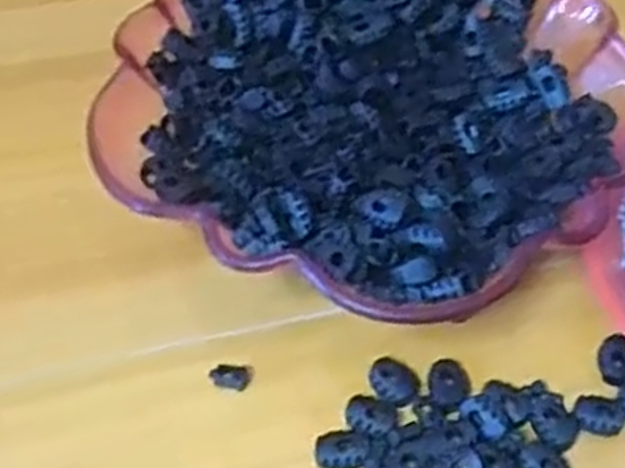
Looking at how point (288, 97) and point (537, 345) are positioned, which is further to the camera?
point (288, 97)

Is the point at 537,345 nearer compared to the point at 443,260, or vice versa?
the point at 443,260

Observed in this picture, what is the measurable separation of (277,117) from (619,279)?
0.580 feet

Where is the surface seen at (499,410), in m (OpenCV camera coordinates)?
(0.077, 0.073, 0.396)

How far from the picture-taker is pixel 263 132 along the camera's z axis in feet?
1.529

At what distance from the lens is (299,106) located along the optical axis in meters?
0.475

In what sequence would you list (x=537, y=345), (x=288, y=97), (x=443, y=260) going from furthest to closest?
(x=288, y=97) → (x=537, y=345) → (x=443, y=260)

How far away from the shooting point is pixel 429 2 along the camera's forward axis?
50.0cm

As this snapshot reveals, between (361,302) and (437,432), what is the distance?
0.214ft

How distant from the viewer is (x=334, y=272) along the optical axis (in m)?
0.385

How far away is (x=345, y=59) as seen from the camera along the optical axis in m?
0.472

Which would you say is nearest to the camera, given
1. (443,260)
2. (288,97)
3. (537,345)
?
(443,260)

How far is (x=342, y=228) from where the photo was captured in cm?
41.3

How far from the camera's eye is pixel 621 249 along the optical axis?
0.443 metres

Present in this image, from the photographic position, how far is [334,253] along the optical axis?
386 mm

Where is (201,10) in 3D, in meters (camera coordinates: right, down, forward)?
(-0.053, -0.109, 0.490)

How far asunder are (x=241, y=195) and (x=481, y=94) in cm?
14.2

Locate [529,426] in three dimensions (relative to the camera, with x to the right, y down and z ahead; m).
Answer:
(0.090, 0.080, 0.395)

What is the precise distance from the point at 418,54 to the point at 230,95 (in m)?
0.099

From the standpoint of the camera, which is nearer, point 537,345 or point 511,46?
point 537,345

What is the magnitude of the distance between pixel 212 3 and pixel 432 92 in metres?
0.117

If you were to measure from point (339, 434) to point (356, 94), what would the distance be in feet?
0.561

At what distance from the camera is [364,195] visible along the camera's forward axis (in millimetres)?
422
